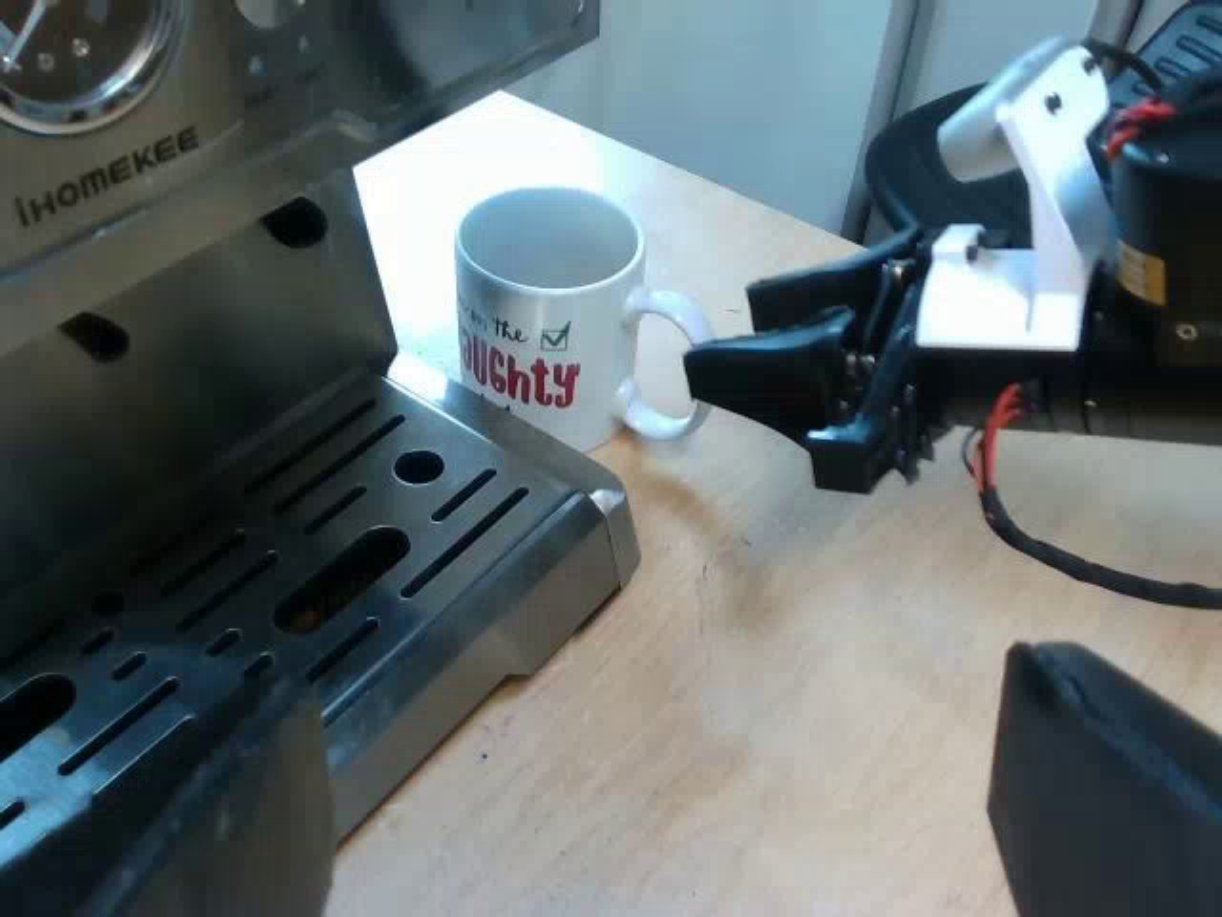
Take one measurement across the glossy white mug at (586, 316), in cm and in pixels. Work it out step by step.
Physical size ≈ 9.9 cm
Endpoints: (457, 322), (686, 312)
Apparent size = sqrt((686 - 457)^2 + (322 - 312)^2) = 229 px
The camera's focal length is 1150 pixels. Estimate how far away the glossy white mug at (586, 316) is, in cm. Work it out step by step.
Depth = focal length * physical size / apparent size = 1150 * 9.9 / 229 = 49.7 cm
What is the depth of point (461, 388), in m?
0.473
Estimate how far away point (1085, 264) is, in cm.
35.0
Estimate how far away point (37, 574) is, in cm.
37.7
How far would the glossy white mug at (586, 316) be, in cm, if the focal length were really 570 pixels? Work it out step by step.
Depth = focal length * physical size / apparent size = 570 * 9.9 / 229 = 24.6 cm
